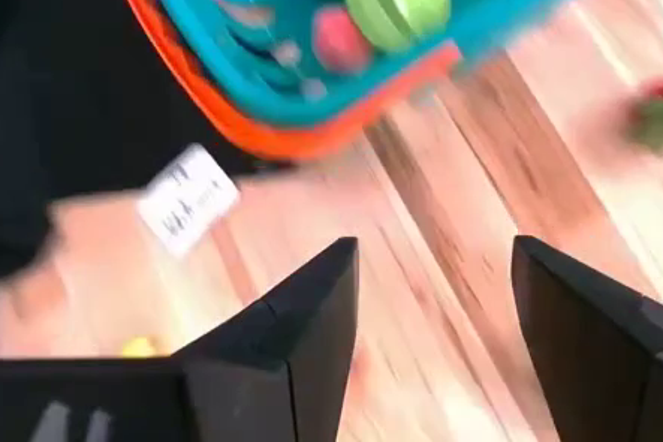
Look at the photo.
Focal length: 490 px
In this shot, the vertical image direction of the small round pink-red toy fruit at pixel (341, 45) with respect to the white tag at pixel (192, 195) is up.
Horizontally in the image, the small round pink-red toy fruit at pixel (341, 45) is, relative to the white tag at pixel (192, 195), to the right.
